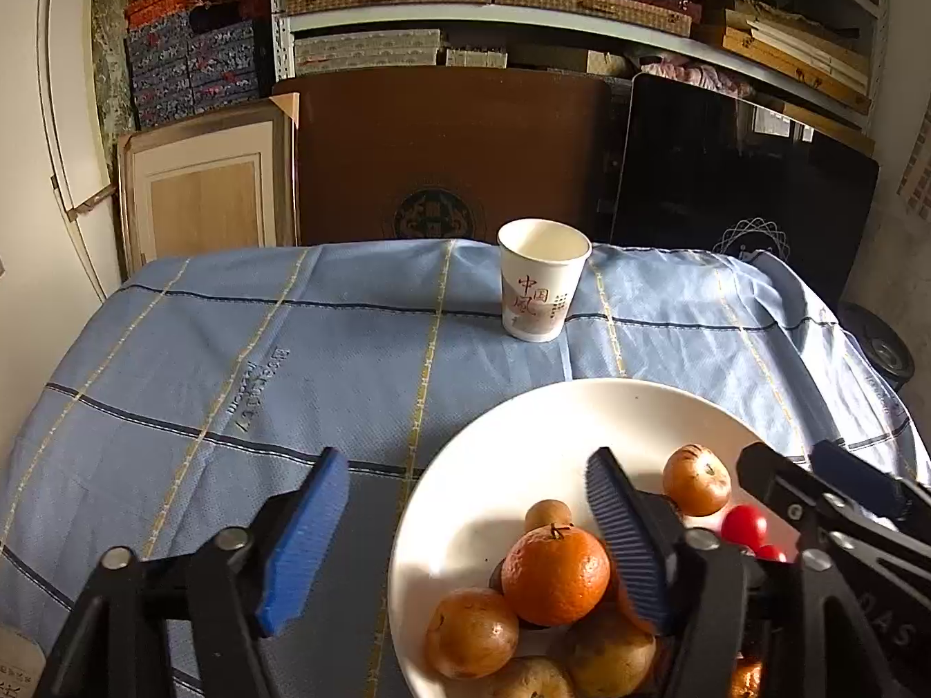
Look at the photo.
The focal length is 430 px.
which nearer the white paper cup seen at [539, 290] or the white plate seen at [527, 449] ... white plate
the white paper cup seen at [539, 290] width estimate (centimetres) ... 6
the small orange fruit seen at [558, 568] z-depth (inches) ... 6
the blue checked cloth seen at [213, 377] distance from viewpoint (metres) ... 0.31
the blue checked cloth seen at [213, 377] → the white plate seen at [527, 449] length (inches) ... 10
